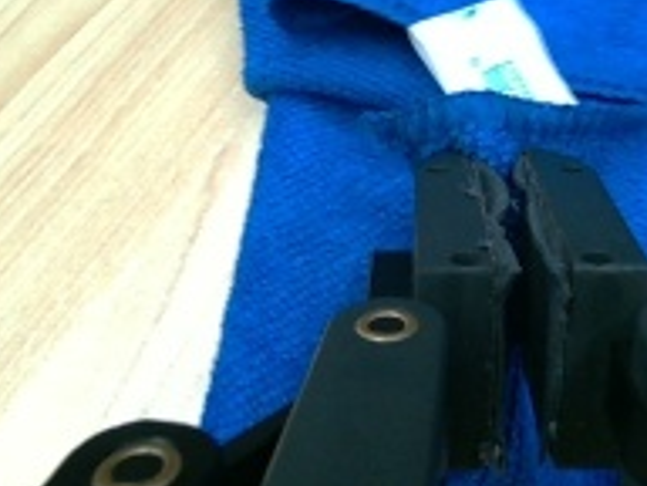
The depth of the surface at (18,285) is 15.9 cm.
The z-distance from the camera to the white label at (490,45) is 11.9 cm.
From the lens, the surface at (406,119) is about 12.2 cm away.
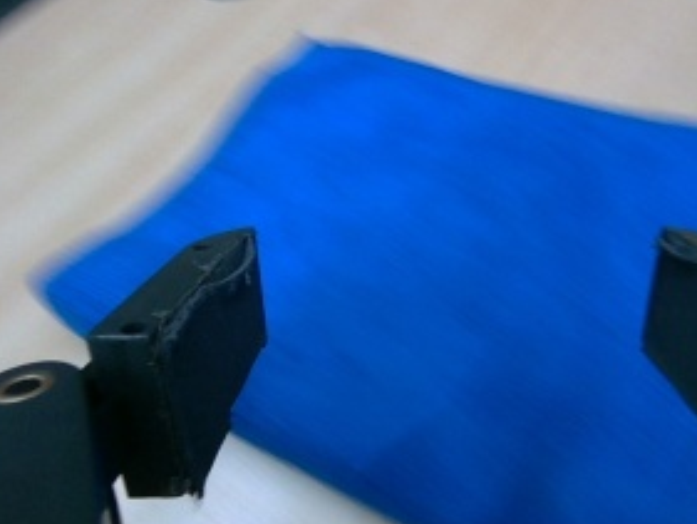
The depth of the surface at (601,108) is 19.4 cm.
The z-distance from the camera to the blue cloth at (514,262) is 17.0 cm.
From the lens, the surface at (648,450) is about 13.1 cm away.
